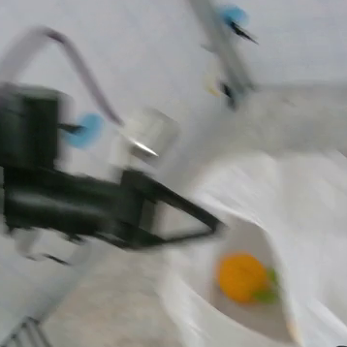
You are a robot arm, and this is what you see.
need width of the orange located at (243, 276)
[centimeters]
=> 6.2 cm
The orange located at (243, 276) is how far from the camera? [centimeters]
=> 48.6 cm
